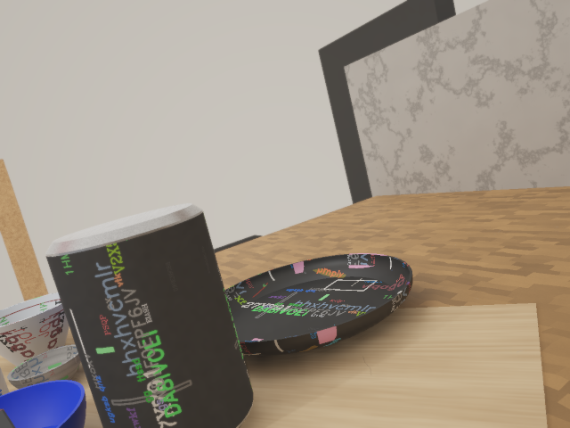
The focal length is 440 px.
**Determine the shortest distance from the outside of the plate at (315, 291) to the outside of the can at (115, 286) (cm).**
1

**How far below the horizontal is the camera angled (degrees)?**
8

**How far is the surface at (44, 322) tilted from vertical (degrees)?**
26

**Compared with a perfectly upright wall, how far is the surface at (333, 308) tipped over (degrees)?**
90

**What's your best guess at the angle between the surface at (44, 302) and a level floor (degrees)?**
66

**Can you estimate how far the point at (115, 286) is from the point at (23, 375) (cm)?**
22

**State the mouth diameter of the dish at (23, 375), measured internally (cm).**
5

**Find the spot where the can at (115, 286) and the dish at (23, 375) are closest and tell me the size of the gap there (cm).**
10

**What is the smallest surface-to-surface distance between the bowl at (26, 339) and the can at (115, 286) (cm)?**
16

